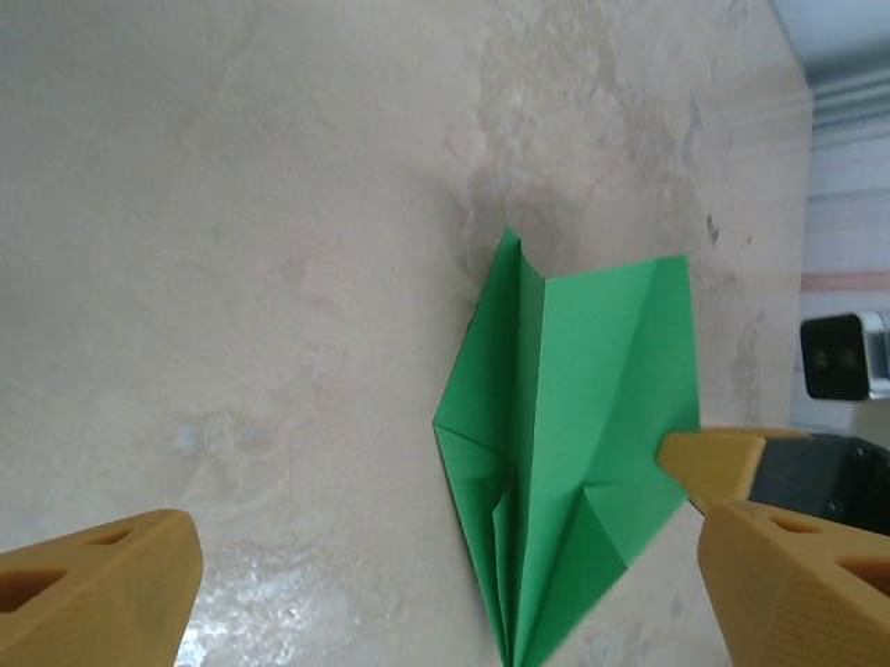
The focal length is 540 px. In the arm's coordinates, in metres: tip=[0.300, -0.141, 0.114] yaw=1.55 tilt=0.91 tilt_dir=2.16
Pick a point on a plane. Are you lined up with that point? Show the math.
Plane: at (570, 445)
Going straight down, the gripper lands at: (205, 446)
Error right in the image: about 0.135 m
Error up in the image: about -0.012 m
Image right, in the arm's axes = (cos(yaw), sin(yaw)) = (cos(1.55), sin(1.55)) = (0.021, 1.000)
Image up, in the arm's axes = (-sin(yaw), cos(yaw)) = (-1.000, 0.021)
Move = error right * image right + error up * image up = 0.135 * (0.021, 1.000) + (-0.012) * (-1.000, 0.021) = (0.015, 0.135) m
New position = tip + move = (0.300, -0.141) + (0.015, 0.135) = (0.315, -0.006) m
Length of the move = sqrt(0.015^2 + 0.135^2) = 0.136 m
Lined up (within 0.02 m)? 0.136 >= 0.02, so no
